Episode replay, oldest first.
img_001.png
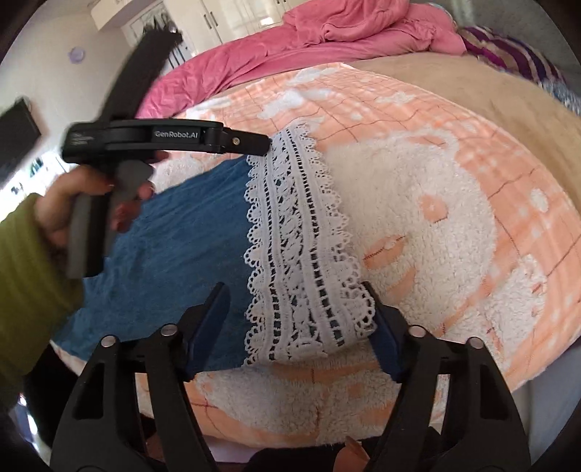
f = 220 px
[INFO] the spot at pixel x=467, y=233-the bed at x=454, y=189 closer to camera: the spot at pixel x=467, y=233
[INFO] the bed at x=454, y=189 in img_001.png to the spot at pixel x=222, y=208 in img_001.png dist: 19.3 centimetres
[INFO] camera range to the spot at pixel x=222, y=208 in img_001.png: 19.0 centimetres
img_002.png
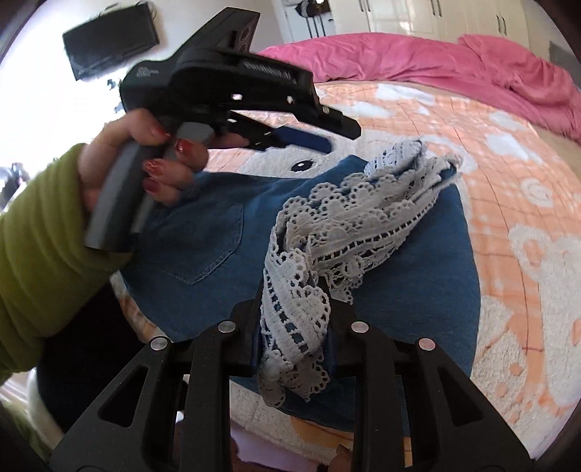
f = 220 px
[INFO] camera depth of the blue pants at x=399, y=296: 12.9 centimetres
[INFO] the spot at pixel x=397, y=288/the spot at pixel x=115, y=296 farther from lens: the spot at pixel x=115, y=296
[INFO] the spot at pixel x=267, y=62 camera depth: 9.7 centimetres
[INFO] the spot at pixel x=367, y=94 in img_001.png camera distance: 28.8 centimetres
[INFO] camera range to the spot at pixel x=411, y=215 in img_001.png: 13.4 centimetres
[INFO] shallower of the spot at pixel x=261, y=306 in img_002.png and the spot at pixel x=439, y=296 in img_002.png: the spot at pixel x=261, y=306 in img_002.png
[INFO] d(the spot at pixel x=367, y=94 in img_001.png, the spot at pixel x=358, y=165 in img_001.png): 19.9 centimetres
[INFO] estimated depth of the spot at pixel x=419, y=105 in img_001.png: 23.1 centimetres
